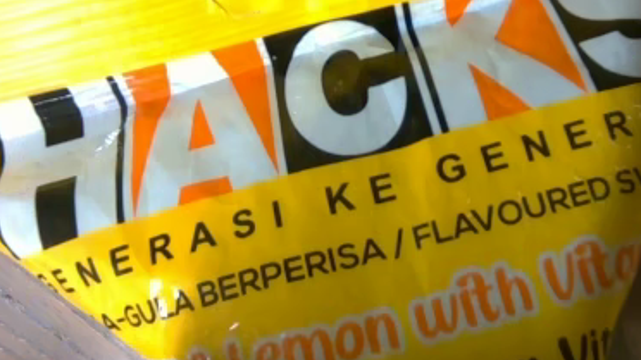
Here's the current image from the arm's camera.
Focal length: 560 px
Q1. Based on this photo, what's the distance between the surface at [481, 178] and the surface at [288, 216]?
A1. 0.023 metres.

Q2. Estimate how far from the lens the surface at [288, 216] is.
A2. 0.067 metres.

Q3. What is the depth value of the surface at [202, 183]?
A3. 0.070 metres.

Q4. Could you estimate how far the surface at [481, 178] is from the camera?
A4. 0.064 metres.

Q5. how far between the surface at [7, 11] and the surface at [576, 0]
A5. 0.072 metres.

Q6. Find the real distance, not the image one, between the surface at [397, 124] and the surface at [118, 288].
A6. 0.038 metres.

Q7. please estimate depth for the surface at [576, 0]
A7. 0.066 metres.

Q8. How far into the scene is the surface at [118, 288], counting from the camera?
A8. 0.069 metres.

